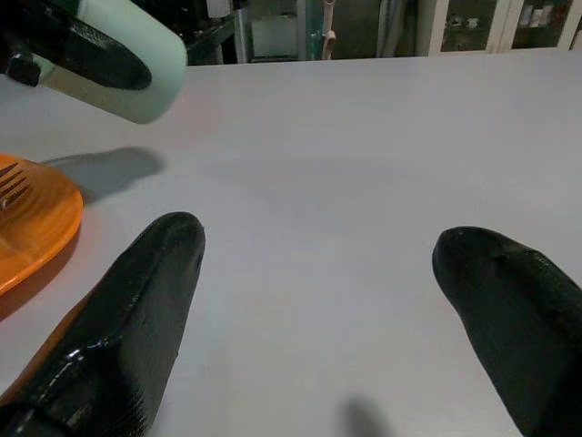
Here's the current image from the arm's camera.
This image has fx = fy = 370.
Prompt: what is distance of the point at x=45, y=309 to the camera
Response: approximately 18.8 cm

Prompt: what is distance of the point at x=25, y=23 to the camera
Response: approximately 17.6 cm

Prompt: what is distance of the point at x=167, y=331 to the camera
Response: approximately 7.4 cm

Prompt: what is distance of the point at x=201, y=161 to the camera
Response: approximately 32.7 cm

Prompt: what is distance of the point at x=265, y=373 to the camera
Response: approximately 15.2 cm

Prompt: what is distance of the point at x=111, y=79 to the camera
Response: approximately 20.9 cm

